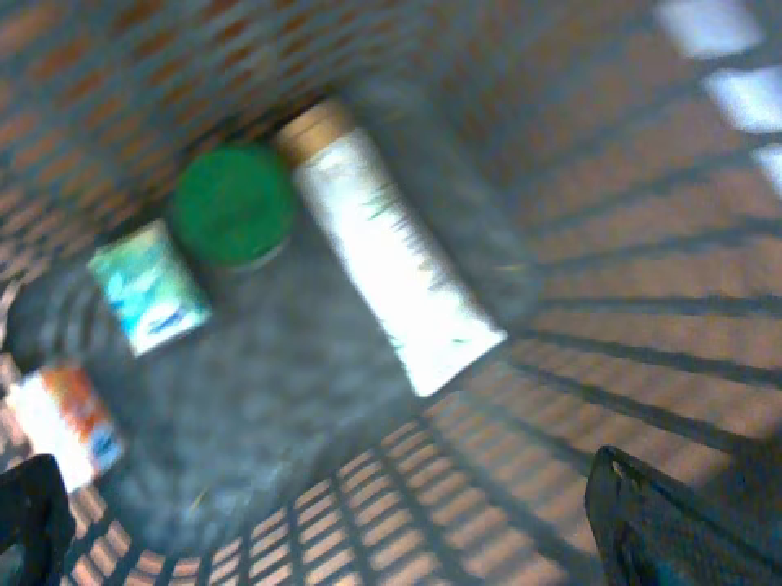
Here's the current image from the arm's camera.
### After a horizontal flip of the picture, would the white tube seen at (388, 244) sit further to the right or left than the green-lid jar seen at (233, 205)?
left

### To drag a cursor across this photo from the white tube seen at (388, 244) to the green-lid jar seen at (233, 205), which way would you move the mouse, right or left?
left

